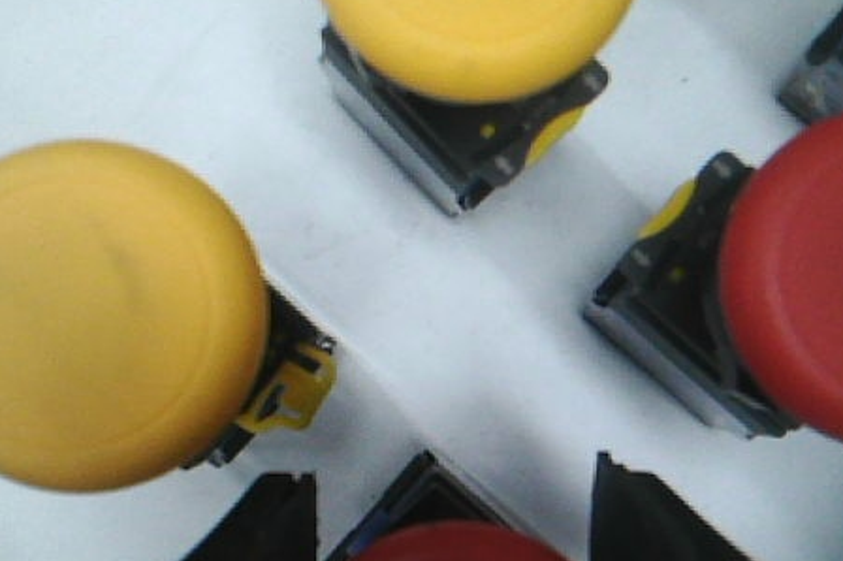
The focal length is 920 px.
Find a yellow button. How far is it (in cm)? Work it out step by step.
Location: (87, 304)
Edges: (42, 484), (126, 148)
Size in the image = √((126 - 42)² + (484 - 148)²) = 346 px
Physical size ≈ 3.7 cm
Distance from the camera = focal length · physical size / size in the image = 920 · 3.7 / 346 = 9.8 cm
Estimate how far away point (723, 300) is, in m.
0.105
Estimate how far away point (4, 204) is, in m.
0.098
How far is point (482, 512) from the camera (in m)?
0.145
